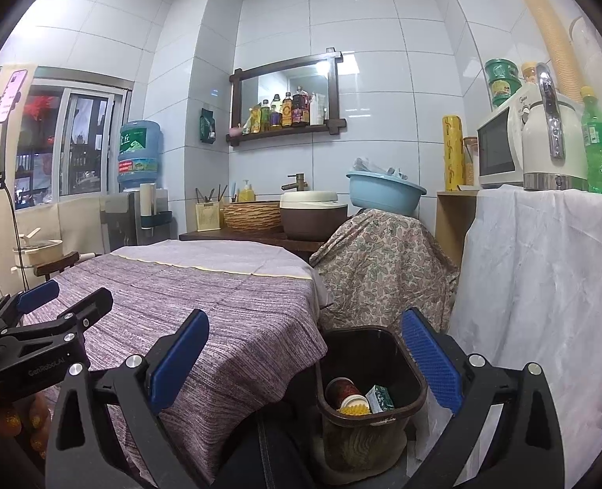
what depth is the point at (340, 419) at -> I'd say 0.315 meters.
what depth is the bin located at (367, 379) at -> I'd say 0.593 meters.
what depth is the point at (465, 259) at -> I'd say 0.530 meters.
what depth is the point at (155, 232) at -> I'd say 1.139 meters.
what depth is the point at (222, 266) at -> I'd say 0.595 meters.
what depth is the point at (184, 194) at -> I'd say 1.188 meters.
